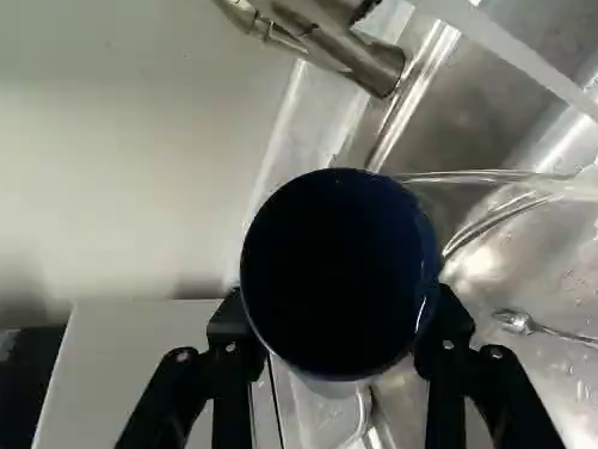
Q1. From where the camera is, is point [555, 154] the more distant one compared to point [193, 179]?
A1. No

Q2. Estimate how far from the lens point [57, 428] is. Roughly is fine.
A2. 37 centimetres

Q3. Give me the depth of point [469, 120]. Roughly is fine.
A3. 31 centimetres

